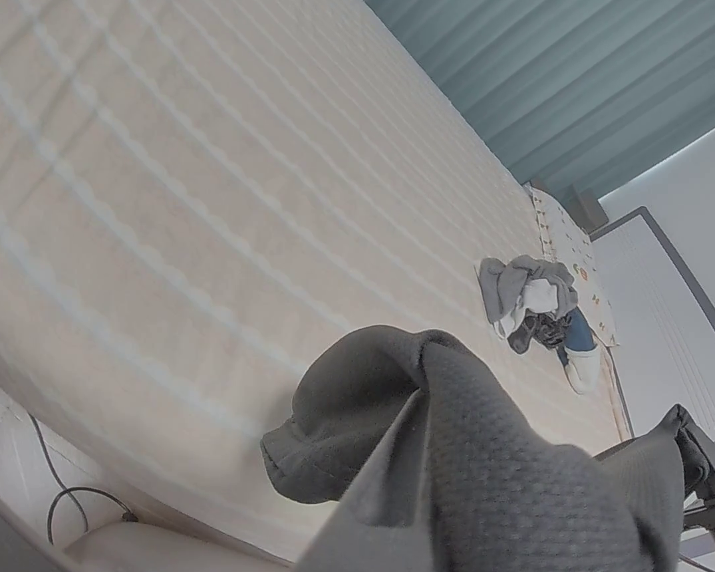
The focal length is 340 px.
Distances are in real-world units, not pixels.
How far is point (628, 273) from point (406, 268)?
1.256 m

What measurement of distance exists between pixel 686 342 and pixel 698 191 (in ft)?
2.727

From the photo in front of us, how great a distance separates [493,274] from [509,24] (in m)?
1.345

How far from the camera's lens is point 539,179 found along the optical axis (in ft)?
5.567

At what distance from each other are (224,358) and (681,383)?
1.264m

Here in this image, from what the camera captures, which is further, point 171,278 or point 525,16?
point 525,16

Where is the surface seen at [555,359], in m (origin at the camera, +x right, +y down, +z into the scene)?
(0.491, 0.209, 0.795)

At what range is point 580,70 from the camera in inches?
48.03

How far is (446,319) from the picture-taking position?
562 mm

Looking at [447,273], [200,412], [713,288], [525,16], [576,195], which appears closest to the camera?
[200,412]

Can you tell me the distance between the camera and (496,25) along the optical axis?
1225mm

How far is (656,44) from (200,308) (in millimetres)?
2036

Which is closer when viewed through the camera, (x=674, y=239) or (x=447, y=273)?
(x=447, y=273)

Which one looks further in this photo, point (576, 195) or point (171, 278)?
point (576, 195)

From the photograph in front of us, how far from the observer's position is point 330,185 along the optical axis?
20.10 inches

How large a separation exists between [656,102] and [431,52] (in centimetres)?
125.1

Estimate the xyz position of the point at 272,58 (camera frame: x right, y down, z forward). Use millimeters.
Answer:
(-171, -385, 535)

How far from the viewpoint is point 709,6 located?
2.331 ft

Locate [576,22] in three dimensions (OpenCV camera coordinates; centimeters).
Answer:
(96.2, -121.1, 107.2)

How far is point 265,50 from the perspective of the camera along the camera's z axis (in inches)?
20.76

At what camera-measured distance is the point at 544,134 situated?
1509mm

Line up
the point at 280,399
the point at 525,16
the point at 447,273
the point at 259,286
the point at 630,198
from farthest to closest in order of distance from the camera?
the point at 630,198
the point at 525,16
the point at 447,273
the point at 259,286
the point at 280,399

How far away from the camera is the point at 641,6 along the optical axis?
0.883 meters
